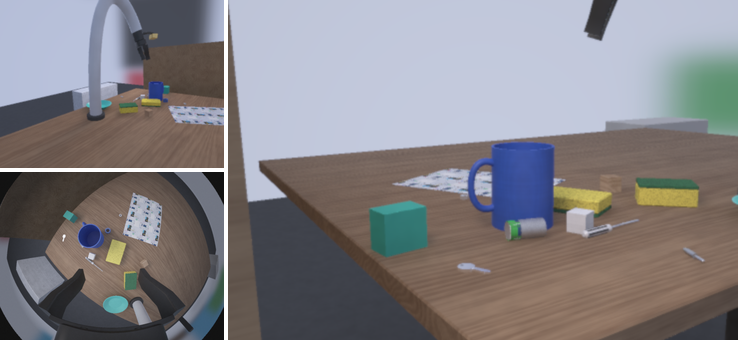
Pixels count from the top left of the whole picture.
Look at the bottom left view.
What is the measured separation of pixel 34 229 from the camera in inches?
11.66

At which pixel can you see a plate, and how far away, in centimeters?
[115,304], 40.9 centimeters

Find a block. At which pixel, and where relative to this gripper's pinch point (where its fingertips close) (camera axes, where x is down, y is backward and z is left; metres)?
[144,263], offset (0.008, -0.244, -0.164)

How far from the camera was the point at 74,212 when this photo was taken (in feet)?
1.172

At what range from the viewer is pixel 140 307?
322mm

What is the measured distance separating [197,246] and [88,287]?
0.984 meters

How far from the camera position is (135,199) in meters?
0.353

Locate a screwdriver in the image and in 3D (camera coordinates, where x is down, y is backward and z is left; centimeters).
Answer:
[91, 262], at (3.3, -37.5, 10.1)

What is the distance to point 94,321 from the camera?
145.8 centimetres

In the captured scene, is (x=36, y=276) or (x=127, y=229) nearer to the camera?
(x=127, y=229)

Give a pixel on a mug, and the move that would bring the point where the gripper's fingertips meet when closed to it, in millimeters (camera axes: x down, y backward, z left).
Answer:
(90, 236), offset (-131, -253, 109)

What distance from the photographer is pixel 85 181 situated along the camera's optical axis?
0.341 m

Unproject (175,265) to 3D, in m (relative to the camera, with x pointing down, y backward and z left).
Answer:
(0.061, -0.394, -0.435)

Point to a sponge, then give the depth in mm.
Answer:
[115,251], 356 mm

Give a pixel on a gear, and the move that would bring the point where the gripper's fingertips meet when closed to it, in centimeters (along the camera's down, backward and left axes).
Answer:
(108, 229), offset (-16.2, -24.3, 1.9)

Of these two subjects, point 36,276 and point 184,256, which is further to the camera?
point 36,276

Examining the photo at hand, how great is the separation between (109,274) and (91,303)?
56.26 inches

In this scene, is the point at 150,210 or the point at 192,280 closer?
the point at 150,210

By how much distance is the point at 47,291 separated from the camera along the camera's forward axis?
799 mm

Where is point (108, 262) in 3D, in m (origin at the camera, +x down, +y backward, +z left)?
(0.033, -0.387, 0.017)

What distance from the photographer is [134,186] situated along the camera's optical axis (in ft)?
1.121

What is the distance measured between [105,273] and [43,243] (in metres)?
1.831

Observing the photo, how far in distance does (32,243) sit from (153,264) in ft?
8.456
